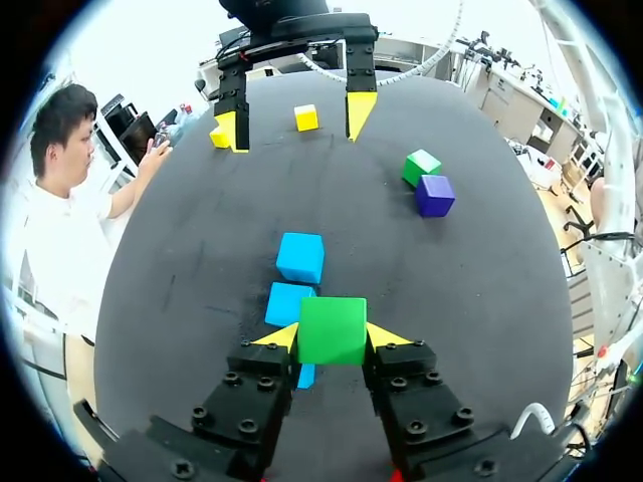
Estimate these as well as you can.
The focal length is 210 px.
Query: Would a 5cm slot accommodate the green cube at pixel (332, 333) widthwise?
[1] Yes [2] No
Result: 1
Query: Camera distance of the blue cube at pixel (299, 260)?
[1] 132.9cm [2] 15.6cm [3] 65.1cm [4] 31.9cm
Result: 2
